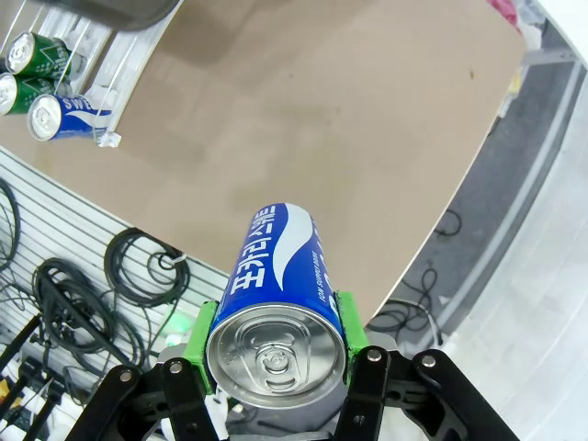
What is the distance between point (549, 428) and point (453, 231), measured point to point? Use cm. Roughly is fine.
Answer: 101 cm.
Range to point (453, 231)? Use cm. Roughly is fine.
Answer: 149 cm.
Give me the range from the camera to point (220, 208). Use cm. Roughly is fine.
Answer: 46 cm.
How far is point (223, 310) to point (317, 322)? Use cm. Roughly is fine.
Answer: 4 cm.
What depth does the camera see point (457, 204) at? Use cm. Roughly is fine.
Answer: 145 cm.
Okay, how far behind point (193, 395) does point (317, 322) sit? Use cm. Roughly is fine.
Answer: 3 cm.
